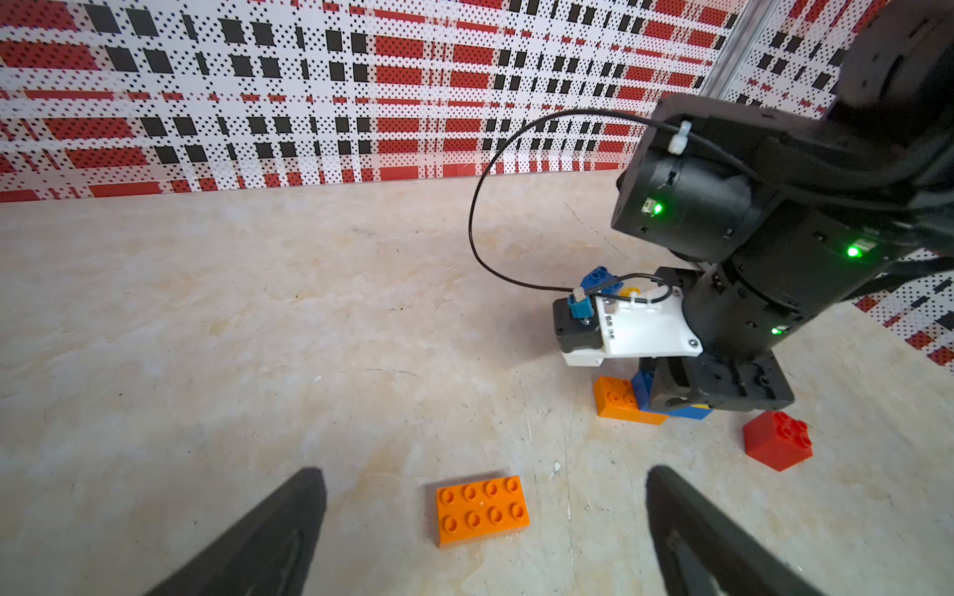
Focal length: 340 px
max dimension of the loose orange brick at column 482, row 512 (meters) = 0.062
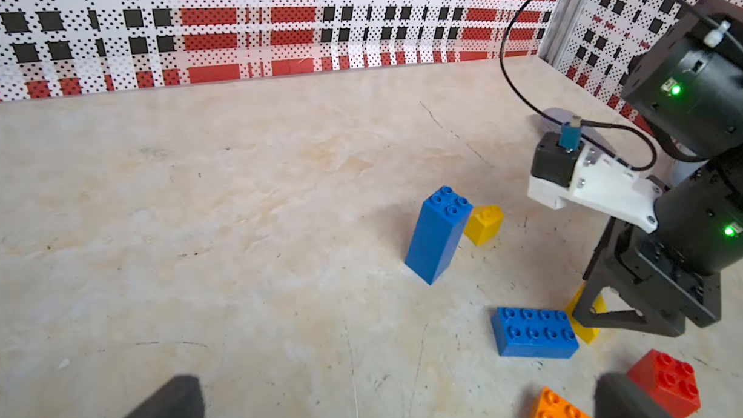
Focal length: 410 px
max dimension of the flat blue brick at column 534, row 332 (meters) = 0.068
